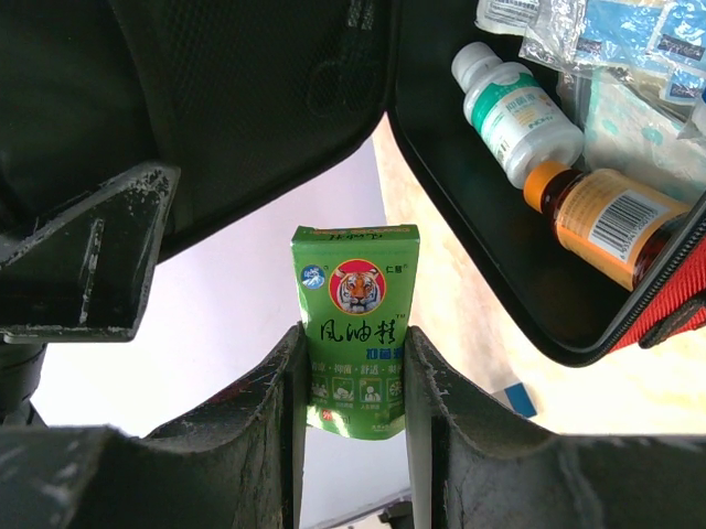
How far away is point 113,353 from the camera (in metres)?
0.718

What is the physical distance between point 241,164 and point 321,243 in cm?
13.6

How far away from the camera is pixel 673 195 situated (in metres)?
0.204

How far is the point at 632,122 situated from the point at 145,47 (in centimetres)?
21.2

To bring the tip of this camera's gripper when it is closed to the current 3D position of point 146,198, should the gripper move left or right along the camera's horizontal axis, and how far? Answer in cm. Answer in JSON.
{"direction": "left", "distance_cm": 8.8}

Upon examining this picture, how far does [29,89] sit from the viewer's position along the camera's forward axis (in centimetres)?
16.8

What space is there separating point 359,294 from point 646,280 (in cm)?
10.9

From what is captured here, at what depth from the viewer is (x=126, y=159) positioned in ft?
0.668

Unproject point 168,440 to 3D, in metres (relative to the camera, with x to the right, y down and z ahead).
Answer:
(-0.025, 0.024, 0.065)

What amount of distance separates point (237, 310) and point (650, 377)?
594 millimetres

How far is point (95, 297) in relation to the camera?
0.690 feet

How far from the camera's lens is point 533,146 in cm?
25.7

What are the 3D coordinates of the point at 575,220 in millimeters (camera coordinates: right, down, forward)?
(108, -21, 227)

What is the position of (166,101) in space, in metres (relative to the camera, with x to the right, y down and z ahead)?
(-0.078, -0.068, 0.201)

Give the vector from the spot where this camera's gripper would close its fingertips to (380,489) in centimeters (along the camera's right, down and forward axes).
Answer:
(5.2, 42.3, 78.3)

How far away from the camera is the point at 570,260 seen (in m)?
0.256

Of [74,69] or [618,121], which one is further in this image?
[618,121]

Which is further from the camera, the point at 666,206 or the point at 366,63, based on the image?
the point at 366,63

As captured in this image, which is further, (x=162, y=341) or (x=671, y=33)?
(x=162, y=341)

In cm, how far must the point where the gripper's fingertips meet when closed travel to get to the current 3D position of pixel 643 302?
10.6

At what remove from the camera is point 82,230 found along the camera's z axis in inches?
7.69

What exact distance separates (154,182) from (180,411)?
66.7 centimetres

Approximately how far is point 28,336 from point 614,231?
25.5cm

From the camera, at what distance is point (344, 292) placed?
0.421 ft

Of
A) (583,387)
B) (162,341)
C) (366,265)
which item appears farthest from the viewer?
(162,341)

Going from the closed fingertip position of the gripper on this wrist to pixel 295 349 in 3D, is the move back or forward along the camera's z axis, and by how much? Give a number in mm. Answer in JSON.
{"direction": "back", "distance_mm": 32}

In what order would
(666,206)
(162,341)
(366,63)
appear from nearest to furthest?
(666,206)
(366,63)
(162,341)
